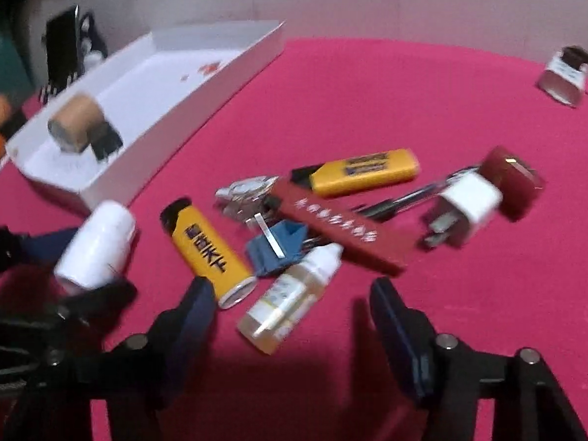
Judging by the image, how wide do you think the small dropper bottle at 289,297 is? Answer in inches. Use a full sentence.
From the image, the width of the small dropper bottle at 289,297 is estimated at 0.8 inches.
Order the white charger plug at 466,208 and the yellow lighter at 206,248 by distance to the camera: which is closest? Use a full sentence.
Checking the white charger plug at 466,208 against the yellow lighter at 206,248, the one with less depth is the white charger plug.
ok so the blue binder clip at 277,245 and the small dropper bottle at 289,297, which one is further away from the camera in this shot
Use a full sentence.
Seen from the camera, of the blue binder clip at 277,245 and the small dropper bottle at 289,297 the further one is the blue binder clip.
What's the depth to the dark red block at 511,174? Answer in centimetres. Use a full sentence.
The range from the camera to the dark red block at 511,174 is 14.3 centimetres.
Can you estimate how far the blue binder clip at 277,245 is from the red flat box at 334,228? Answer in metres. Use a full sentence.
Between the red flat box at 334,228 and the blue binder clip at 277,245, the distance is 0.029 metres.
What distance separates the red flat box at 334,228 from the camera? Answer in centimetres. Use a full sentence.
From where the picture was taken, the red flat box at 334,228 is about 14.4 centimetres away.
